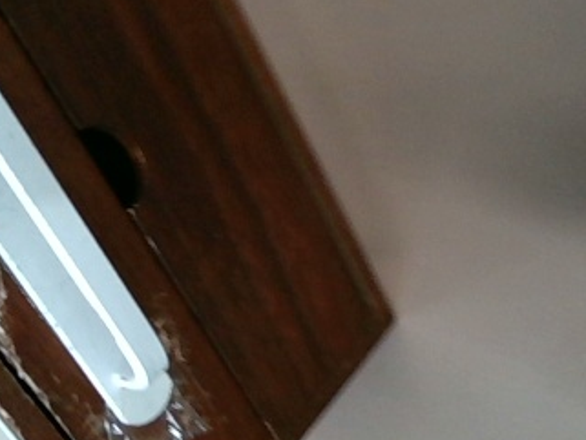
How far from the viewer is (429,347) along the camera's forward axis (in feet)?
1.46

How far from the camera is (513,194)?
34.1 cm

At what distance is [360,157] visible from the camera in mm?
389

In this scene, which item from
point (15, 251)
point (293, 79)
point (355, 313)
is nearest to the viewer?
point (15, 251)

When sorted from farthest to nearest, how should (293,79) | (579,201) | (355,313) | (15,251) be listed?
1. (355,313)
2. (293,79)
3. (579,201)
4. (15,251)

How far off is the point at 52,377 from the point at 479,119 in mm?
218

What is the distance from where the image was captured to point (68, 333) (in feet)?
0.92

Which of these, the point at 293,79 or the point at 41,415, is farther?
the point at 293,79

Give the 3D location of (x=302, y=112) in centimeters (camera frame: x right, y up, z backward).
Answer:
(0.4, 5.8, -39.5)

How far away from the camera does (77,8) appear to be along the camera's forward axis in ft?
1.03

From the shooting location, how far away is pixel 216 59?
0.37 m

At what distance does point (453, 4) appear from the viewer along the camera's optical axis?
0.30 metres

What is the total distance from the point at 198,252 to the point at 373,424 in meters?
0.27

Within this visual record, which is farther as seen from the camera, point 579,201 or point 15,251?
point 579,201

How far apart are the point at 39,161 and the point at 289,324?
170 mm

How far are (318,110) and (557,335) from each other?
172 millimetres

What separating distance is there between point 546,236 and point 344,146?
0.375 ft

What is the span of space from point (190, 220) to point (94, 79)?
79 millimetres

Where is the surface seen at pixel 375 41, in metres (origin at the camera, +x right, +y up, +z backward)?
(0.037, 0.081, -0.339)

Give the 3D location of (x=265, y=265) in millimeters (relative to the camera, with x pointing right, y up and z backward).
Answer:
(-15, -25, -377)

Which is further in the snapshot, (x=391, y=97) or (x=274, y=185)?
(x=274, y=185)

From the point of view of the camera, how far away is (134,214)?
1.059 ft

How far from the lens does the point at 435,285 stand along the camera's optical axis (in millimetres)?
410
